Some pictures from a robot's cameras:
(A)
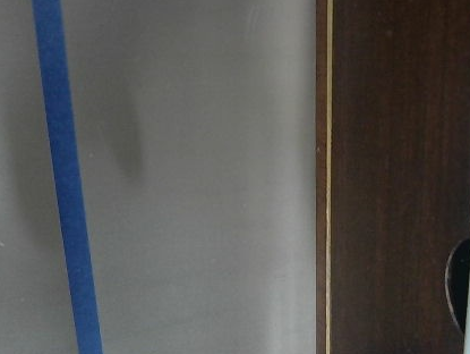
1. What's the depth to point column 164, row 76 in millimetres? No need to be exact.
228mm
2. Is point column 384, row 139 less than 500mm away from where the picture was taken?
yep
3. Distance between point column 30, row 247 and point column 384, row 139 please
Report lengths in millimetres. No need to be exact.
153mm
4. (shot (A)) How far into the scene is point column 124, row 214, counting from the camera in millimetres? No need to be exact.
234mm
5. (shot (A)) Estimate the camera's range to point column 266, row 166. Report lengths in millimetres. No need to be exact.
252mm
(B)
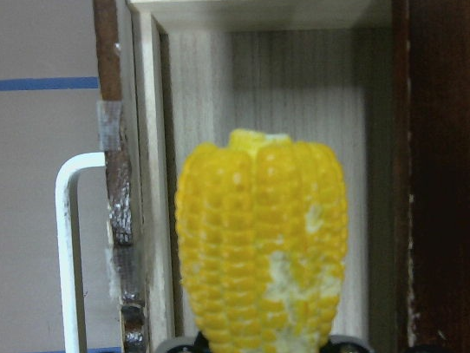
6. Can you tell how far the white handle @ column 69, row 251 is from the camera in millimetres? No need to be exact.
202mm
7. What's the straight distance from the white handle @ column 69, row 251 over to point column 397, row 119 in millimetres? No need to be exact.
166mm
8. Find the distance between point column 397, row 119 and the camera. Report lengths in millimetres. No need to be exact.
162mm
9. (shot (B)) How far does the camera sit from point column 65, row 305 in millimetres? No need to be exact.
205mm
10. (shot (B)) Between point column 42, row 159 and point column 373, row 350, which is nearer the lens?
point column 373, row 350
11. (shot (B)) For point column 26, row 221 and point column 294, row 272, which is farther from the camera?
point column 26, row 221
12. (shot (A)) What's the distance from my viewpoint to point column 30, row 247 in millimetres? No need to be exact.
225mm
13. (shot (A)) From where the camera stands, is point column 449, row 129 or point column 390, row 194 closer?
point column 449, row 129
